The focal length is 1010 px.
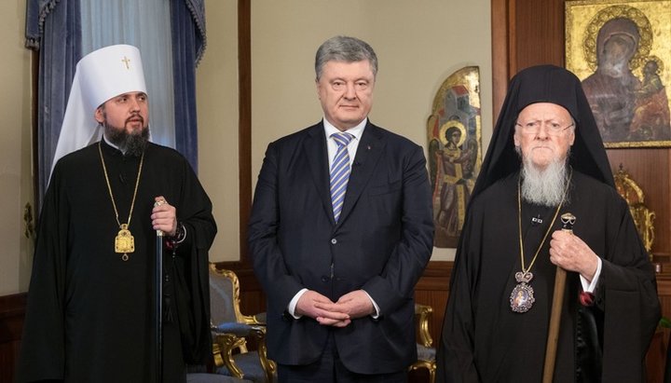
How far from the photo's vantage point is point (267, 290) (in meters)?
4.03

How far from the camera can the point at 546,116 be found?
389 centimetres

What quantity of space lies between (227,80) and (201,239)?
11.7 ft

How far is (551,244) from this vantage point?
12.0ft

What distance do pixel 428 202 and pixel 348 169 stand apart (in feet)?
1.17

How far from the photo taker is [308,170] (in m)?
4.18

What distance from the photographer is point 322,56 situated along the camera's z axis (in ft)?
13.5

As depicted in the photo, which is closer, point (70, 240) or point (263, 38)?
point (70, 240)

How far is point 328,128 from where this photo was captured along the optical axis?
4.23m

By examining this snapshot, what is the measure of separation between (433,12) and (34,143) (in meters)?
3.72

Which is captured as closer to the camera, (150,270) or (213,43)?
(150,270)

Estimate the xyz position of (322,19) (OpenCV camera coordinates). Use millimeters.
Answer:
(-100, -1368, 8016)

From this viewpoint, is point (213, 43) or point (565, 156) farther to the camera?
point (213, 43)

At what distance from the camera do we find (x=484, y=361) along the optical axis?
3.87m

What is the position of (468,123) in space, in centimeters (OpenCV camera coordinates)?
(103, -53, 783)

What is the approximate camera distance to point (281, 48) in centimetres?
796

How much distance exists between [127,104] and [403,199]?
126 centimetres

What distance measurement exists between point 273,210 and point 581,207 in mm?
1236

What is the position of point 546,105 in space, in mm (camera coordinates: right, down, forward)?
(818, -332, 3912)

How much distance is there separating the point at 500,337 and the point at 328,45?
1356mm

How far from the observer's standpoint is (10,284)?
5156mm
